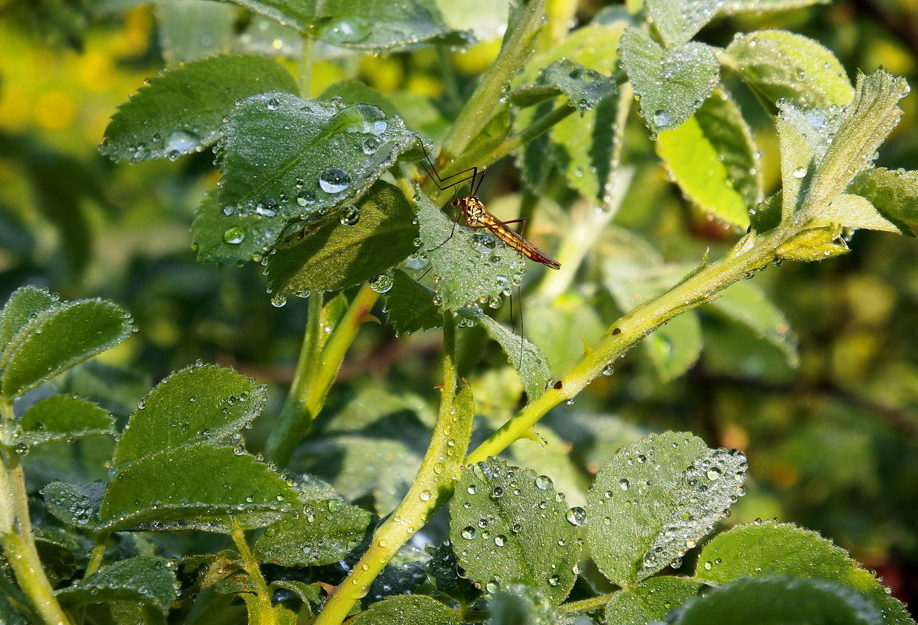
How far is the plant stem located at (317, 373) from me, looking through this camera? Tell me briefly.
=> That's 161 millimetres.
How far is the green stem located at (637, 332) from me, looking through this camera? Tell me briefly.
=> That's 138 millimetres.
How far is the spot at (464, 479) from me, looking through this camera? Tell me briefly.
=> That's 139 millimetres.
How far is the spot at (458, 455) from me, looking through this camera? Tell me briefly.
=> That's 140 millimetres.
How far is the spot at (166, 148) from me, looking through this camera? Tell me briefly.
=> That's 160 millimetres.
How far is the spot at (616, 485) from me, looking through this camera? Tell me briefly.
=> That's 145 millimetres.
